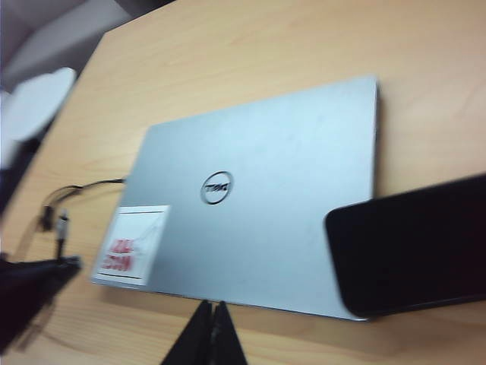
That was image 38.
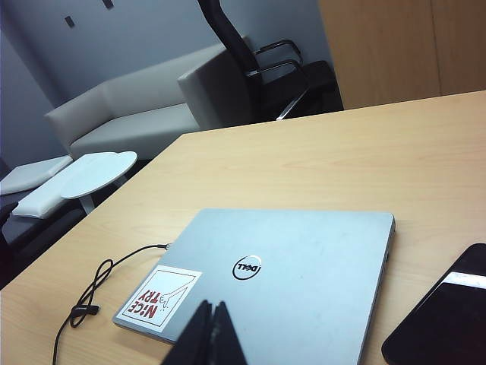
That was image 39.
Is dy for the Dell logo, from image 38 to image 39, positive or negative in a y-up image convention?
negative

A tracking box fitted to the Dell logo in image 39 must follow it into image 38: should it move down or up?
up

